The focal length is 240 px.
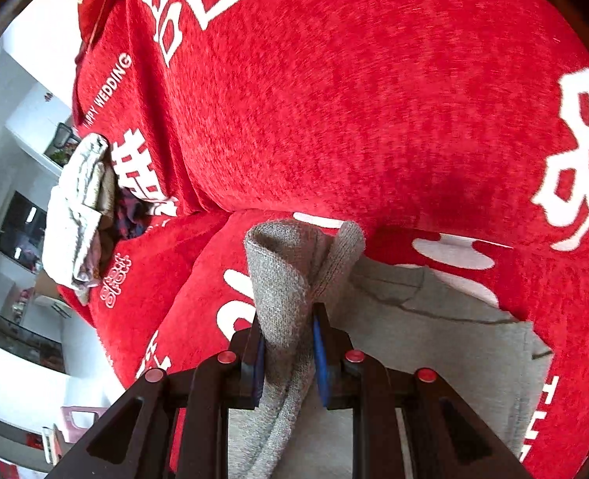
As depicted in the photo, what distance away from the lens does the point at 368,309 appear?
23.6 centimetres

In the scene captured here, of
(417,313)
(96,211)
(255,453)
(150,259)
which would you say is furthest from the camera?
(96,211)

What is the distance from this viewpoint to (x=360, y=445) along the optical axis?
42mm

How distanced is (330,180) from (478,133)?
0.145 m

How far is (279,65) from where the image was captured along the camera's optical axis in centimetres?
16.3

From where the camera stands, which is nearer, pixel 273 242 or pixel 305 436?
pixel 273 242

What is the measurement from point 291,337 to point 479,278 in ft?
0.736

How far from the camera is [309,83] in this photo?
0.541ft

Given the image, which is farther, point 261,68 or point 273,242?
point 261,68

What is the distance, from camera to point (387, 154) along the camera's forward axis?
175mm

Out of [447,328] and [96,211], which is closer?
[447,328]

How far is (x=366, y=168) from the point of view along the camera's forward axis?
19.8 centimetres

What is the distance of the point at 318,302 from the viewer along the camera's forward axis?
114mm

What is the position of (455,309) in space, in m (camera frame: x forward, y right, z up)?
(0.188, 0.155, -0.065)

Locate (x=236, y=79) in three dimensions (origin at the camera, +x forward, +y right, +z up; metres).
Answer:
(0.192, -0.055, 0.156)

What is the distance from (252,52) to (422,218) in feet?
0.733

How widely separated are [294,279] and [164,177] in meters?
0.468

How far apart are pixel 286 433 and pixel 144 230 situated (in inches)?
27.95

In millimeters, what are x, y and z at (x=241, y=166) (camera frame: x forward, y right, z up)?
(284, -65, 90)

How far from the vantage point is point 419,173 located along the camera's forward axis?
17.3cm

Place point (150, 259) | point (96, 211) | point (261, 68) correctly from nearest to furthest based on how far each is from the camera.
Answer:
point (261, 68) → point (150, 259) → point (96, 211)

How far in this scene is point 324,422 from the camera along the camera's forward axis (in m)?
0.182

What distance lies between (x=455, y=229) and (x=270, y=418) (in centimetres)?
23.0
